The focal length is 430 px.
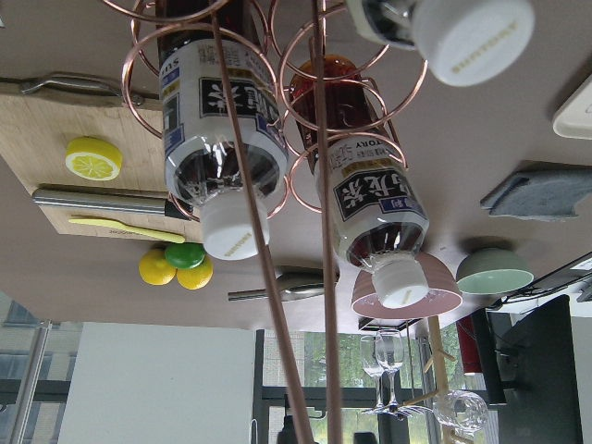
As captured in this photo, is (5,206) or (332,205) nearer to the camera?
(332,205)

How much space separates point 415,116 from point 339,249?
244mm

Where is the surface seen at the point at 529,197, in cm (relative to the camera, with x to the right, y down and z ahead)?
(32.7, -3.8, 60.4)

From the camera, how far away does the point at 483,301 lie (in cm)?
106.9

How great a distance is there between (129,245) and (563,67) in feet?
2.280

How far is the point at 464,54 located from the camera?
17.4cm

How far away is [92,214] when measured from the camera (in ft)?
2.087

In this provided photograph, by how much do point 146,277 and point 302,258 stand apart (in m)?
0.289

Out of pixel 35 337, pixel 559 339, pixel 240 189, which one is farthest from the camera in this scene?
pixel 35 337

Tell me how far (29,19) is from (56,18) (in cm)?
2.5

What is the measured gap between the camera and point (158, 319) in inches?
48.69

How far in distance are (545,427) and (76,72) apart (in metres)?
1.074

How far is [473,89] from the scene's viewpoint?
1.434ft

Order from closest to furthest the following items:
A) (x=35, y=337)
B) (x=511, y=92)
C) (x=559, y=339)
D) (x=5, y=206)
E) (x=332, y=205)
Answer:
(x=332, y=205), (x=511, y=92), (x=5, y=206), (x=559, y=339), (x=35, y=337)

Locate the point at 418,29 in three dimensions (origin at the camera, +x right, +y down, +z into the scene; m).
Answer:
(0.050, -0.081, 0.178)

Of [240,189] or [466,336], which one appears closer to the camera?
[240,189]

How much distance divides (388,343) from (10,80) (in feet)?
3.401

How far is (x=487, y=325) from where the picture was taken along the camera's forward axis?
115.0 centimetres

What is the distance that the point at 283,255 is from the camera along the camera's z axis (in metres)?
0.818

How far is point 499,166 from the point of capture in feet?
1.834

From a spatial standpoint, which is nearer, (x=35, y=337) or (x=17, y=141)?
(x=17, y=141)

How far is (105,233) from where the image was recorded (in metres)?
0.701

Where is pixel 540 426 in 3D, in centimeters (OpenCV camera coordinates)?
(53.4, 44.3, 93.6)
